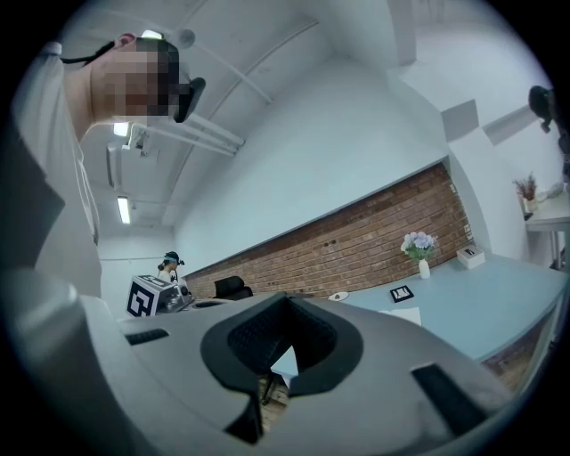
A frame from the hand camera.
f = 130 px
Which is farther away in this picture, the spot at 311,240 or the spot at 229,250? the spot at 229,250
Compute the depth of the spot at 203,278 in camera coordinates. 2.49 metres
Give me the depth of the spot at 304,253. 1.22 metres
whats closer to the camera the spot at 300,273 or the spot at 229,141 the spot at 300,273
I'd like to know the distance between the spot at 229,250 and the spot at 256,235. 0.57 metres
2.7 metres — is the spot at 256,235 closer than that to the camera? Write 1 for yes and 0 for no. 1
